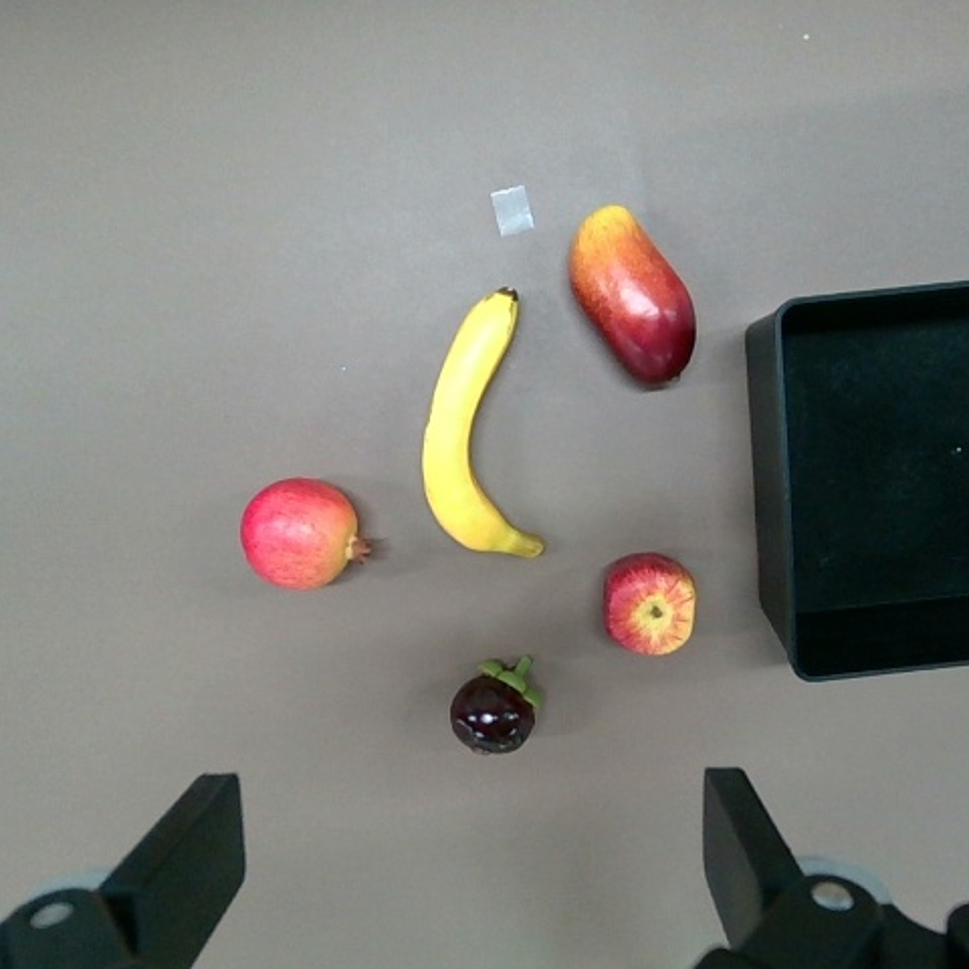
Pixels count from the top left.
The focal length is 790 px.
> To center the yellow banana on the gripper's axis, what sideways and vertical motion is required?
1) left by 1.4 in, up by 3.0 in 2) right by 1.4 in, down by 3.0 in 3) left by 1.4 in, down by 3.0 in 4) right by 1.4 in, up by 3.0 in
1
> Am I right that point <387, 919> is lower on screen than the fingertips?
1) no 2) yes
2
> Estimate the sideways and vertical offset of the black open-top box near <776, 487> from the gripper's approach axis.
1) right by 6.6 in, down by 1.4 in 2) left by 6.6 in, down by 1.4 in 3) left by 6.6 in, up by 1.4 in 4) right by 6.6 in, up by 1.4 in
4
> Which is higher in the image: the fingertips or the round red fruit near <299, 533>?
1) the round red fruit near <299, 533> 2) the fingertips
1
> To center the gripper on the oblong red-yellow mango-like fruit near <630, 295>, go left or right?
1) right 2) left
1
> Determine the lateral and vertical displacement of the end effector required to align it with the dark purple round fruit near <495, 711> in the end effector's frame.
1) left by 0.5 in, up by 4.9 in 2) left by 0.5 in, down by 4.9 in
2
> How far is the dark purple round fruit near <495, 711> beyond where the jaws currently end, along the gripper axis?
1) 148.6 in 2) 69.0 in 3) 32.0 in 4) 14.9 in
4
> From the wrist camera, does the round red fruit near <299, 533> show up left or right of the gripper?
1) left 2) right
1
